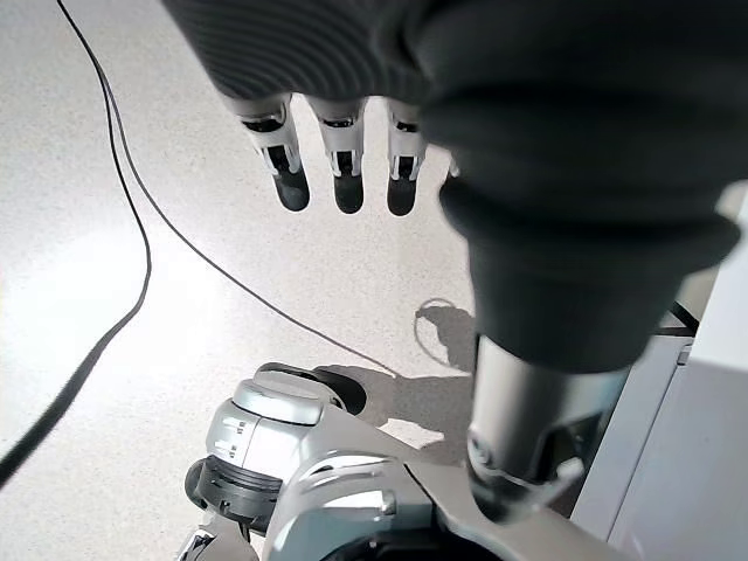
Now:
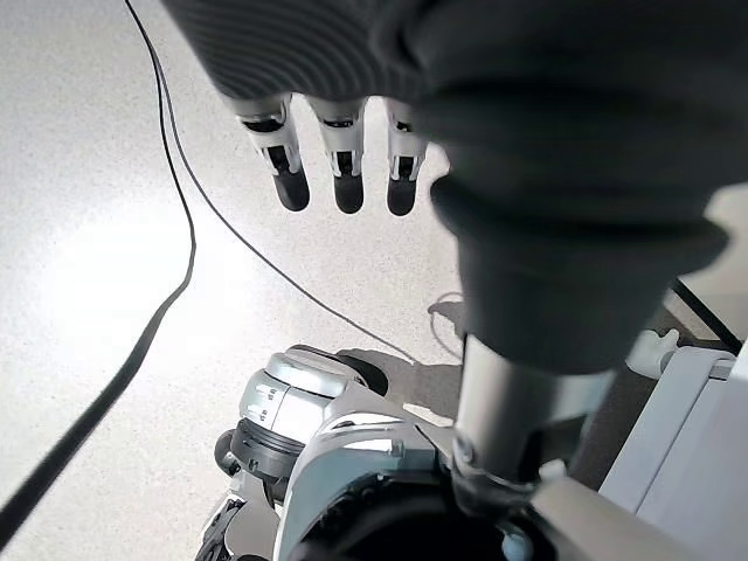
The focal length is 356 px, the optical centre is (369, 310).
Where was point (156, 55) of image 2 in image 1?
[102, 72]
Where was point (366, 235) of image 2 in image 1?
[334, 245]
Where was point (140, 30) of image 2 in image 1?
[85, 48]
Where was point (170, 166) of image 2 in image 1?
[122, 185]
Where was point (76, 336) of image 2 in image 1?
[26, 370]
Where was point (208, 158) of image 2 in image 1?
[163, 175]
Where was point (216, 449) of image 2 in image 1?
[186, 482]
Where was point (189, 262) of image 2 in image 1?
[144, 285]
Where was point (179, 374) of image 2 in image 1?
[142, 404]
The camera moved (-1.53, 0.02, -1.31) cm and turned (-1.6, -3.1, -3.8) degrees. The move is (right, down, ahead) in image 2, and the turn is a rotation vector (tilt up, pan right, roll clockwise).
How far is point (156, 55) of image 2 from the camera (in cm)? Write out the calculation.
Match in image 1: (102, 72)
Lens distortion: small
Corrected for the turn = (102, 72) rotated by (1.6, 3.1, 3.8) degrees = (142, 50)
Shift in x = 142 − 156 = -14 px
Pixels from centre = 142 − 369 = -227 px
Depth = (focal length × move right − pixels from centre × move ahead) ÷ shift = (356 × (-1.53) − (-227) × (-1.31)) ÷ (-14) = (-544.68 − 297.37) ÷ (-14) = -842.05 ÷ (-14) = 60.1 cm
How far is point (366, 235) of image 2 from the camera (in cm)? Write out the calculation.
Match in image 1: (334, 245)
Lens distortion: small
Corrected for the turn = (334, 245) rotated by (1.6, 3.1, 3.8) degrees = (358, 233)
Shift in x = 358 − 366 = -8 px, too small to triangulate
Depth by eye ≈ 68.4 cm
